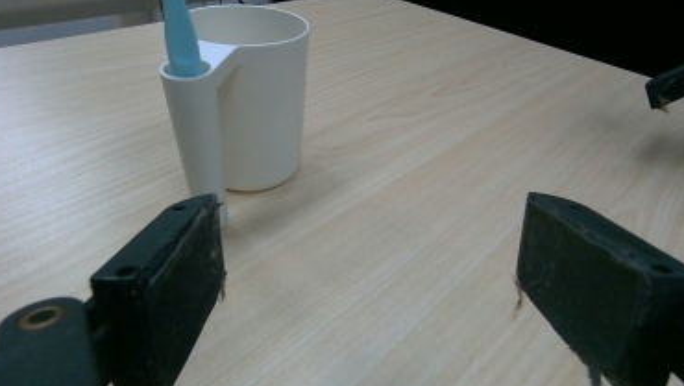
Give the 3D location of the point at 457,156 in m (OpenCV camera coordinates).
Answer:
(0.090, -0.029, 0.314)

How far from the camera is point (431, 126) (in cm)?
34.7

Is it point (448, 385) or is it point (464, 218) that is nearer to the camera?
point (448, 385)

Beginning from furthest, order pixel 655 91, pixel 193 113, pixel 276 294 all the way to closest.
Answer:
pixel 655 91
pixel 276 294
pixel 193 113

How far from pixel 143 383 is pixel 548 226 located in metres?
0.084

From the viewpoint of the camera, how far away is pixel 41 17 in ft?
3.634

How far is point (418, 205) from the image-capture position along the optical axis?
26.4 cm

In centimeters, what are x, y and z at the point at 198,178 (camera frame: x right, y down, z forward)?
(-7.1, -0.7, 19.8)

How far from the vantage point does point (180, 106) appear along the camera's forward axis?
0.555ft

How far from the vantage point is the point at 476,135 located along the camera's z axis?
1.121 ft

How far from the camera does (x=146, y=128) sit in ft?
1.019

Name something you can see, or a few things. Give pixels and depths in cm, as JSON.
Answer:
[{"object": "toothbrush", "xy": [178, 28], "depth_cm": 15.1}, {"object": "cup", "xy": [256, 95], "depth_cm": 21.2}]

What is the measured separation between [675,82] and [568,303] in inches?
13.36

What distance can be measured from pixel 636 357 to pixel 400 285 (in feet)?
0.489

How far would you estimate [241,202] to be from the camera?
25.3 centimetres

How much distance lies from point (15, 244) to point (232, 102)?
139 millimetres

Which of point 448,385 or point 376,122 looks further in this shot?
point 376,122

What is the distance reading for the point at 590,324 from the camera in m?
0.074
